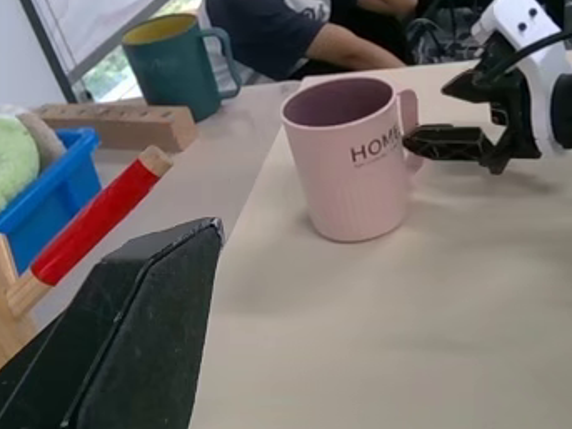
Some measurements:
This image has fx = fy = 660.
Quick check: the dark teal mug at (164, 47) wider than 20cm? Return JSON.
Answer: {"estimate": false}
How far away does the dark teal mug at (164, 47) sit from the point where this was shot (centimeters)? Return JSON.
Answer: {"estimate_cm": 67.5}
